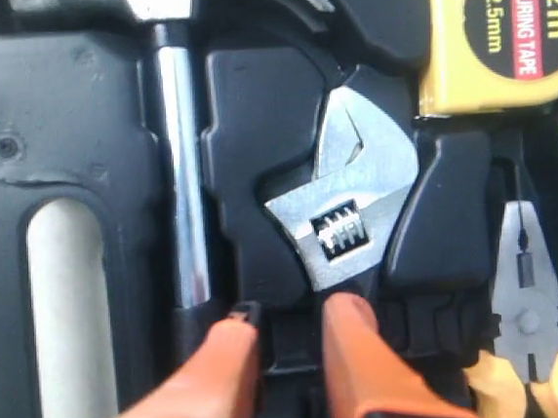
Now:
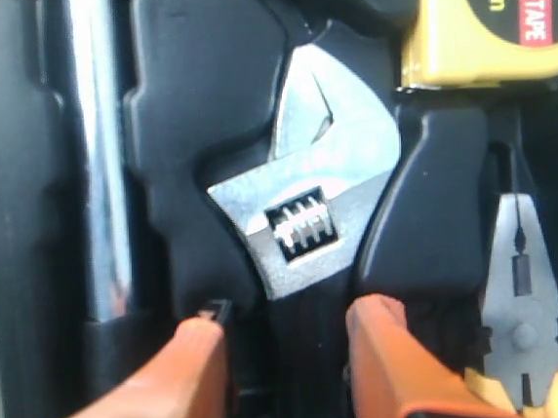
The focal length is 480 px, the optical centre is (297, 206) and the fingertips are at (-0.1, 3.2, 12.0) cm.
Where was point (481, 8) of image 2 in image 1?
[481, 51]
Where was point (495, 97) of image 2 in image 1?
[497, 121]
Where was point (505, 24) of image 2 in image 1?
[502, 63]
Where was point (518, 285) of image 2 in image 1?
[522, 278]
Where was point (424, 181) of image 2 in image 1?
[439, 192]
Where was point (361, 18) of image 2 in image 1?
[383, 62]
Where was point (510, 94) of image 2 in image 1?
[512, 117]
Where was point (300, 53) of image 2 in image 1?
[336, 93]
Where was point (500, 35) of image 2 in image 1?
[498, 72]
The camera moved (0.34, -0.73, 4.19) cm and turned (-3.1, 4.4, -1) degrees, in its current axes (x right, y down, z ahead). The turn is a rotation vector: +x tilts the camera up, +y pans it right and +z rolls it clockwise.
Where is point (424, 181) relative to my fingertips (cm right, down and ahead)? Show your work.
Same point in image 1: (439, 192)
Lens distortion: small
Without the rotation = (439, 192) rotated by (3.1, -4.4, 1) degrees = (401, 169)
Shift in x = 401 − 424 = -23 px
Pixels from centre = 401 − 297 = 104 px
Depth = (focal length × move right − pixels from centre × move ahead) ÷ shift = (480 × 0.34 − 104 × 4.19) ÷ (-23) = (163.2 − 435.76) ÷ (-23) = -272.56 ÷ (-23) = 11.9 cm
Right of the camera = (x − centre x) × depth ÷ focal length = (424 − 297) × 11.9 ÷ 480 = 3.1 cm
Down from the camera = (y − centre y) × depth ÷ focal length = (181 − 206) × 11.9 ÷ 480 = -0.6 cm
Offset = (right, down, depth) − fingertips = (3.1, -0.6, 11.9) − (-0.1, 3.2, 12.0) = (3.2, -3.8, -0.1) cm
If I closed now, would that point be between the fingertips? no
